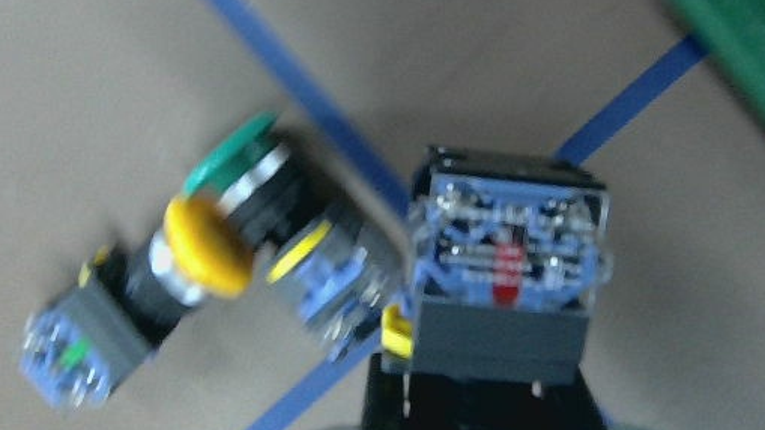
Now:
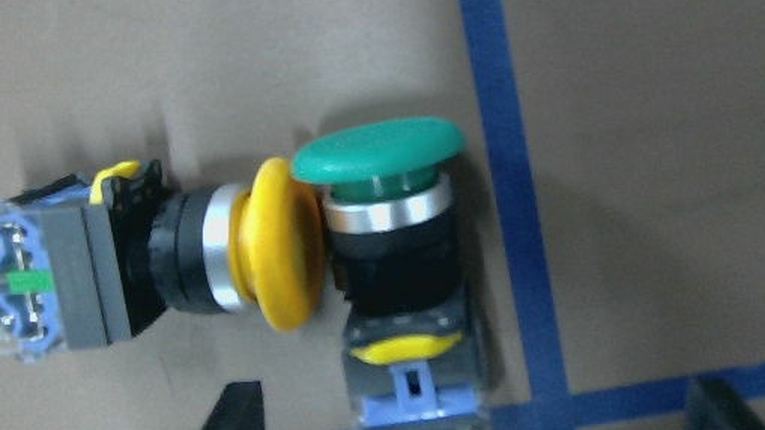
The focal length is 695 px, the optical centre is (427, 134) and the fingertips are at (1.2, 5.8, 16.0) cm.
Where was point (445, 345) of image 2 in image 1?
[324, 238]
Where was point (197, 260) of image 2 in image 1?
[154, 283]
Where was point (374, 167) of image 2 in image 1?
[222, 158]
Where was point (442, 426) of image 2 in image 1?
[348, 290]
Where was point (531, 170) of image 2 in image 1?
[346, 113]
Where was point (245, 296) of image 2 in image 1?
[199, 283]
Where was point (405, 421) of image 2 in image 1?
[327, 301]
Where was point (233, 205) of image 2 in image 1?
[163, 237]
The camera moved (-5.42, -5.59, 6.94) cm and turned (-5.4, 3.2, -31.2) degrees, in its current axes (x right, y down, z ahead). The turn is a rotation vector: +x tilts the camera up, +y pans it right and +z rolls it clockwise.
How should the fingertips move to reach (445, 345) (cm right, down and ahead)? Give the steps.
Same point in image 1: (324, 238)
Lens distortion: small
Corrected for the turn = (324, 238) rotated by (5.4, -3.2, 31.2) degrees = (265, 97)
Shift in y = 97 - 345 = -248 px
Pixels from centre = 97 - 134 = -37 px
Depth = (focal length * move down - pixels from centre * move ahead) / shift = (695 * (-5.59) - (-37) * 6.94) / (-248) = (-3885.05 - (-256.78)) / (-248) = -3628.27 / (-248) = 14.6 cm
Right of the camera = (x - centre x) * depth / focal length = (445 - 427) * 14.6 / 695 = 0.4 cm
Down from the camera = (y - centre y) * depth / focal length = (345 - 134) * 14.6 / 695 = 4.4 cm
From the fingertips = (right, down, depth) - fingertips = (0.4, 4.4, 14.6) - (1.2, 5.8, 16.0) = (-0.8, -1.4, -1.4) cm
Would closing now pinch that exact spot? maybe
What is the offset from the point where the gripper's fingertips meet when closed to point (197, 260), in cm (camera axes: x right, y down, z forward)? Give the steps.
Same point in image 1: (154, 283)
Lens distortion: small
Corrected for the turn = (154, 283) rotated by (5.4, -3.2, 31.2) degrees = (90, 46)
Shift in y = 46 - 260 = -214 px
Pixels from centre = 46 - 134 = -88 px
Depth = (focal length * move down - pixels from centre * move ahead) / shift = (695 * (-5.59) - (-88) * 6.94) / (-214) = (-3885.05 - (-610.72)) / (-214) = -3274.33 / (-214) = 15.3 cm
Right of the camera = (x - centre x) * depth / focal length = (197 - 427) * 15.3 / 695 = -5.1 cm
Down from the camera = (y - centre y) * depth / focal length = (260 - 134) * 15.3 / 695 = 2.8 cm
From the fingertips = (right, down, depth) - fingertips = (-5.1, 2.8, 15.3) - (1.2, 5.8, 16.0) = (-6.3, -3.0, -0.7) cm
Would closing now pinch that exact spot? no
